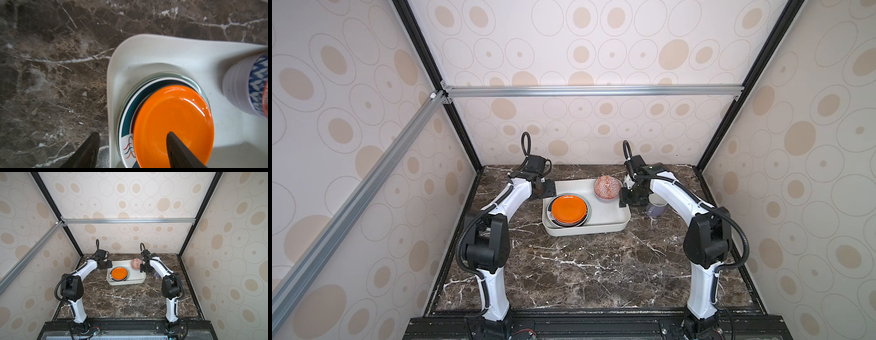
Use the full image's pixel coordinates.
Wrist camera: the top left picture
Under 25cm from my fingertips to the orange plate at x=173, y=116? Yes
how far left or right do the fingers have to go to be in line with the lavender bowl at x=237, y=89 Right 8.1in
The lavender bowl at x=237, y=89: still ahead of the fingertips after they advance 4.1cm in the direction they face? Yes
